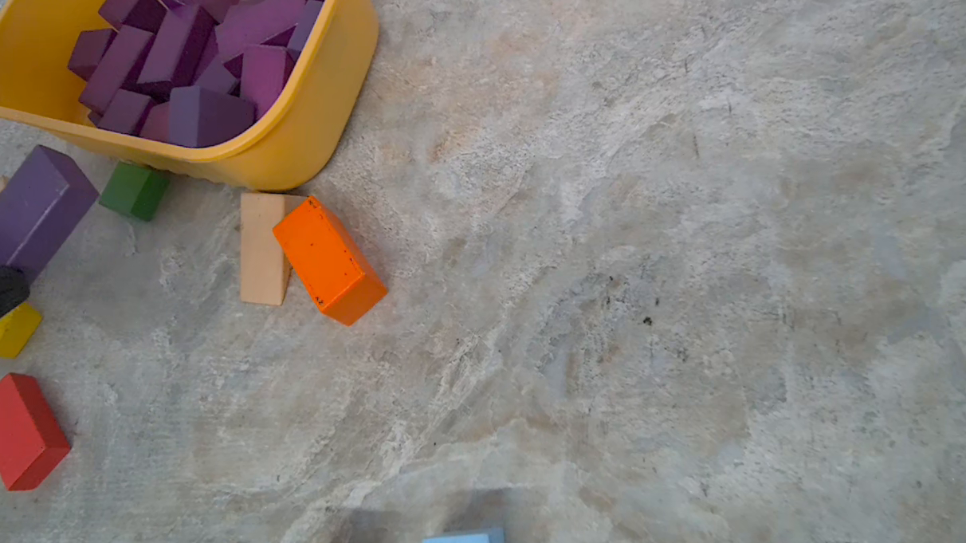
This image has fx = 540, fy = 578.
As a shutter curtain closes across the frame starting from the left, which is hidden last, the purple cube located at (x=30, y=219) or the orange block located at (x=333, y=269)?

the orange block

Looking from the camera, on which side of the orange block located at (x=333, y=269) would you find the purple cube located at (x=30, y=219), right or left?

left

